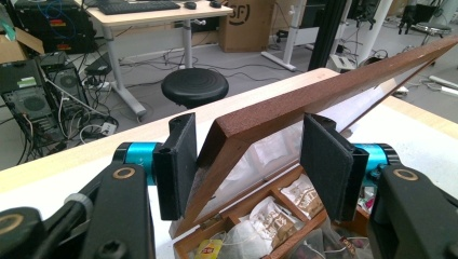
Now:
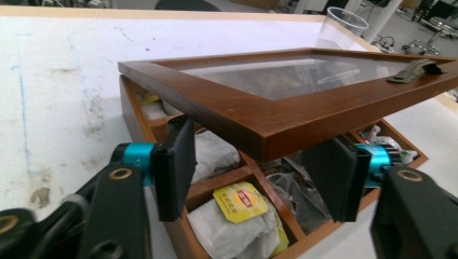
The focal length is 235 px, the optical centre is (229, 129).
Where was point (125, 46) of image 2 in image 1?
hidden
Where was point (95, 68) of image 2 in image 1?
hidden
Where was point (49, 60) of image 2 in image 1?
hidden
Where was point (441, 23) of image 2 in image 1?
[427, 27]
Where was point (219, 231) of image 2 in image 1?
out of view
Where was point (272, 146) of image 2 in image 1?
on the gripper
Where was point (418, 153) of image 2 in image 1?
out of view
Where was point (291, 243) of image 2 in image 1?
out of view
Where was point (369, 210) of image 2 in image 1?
out of view
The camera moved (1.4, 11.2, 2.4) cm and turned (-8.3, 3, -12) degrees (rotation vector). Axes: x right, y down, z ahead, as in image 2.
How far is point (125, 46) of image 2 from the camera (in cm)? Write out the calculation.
In image 1: hidden, so can't triangulate
Estimated depth: about 33.1 cm
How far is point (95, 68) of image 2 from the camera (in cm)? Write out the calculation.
In image 1: hidden, so can't triangulate
Estimated depth: about 28.5 cm
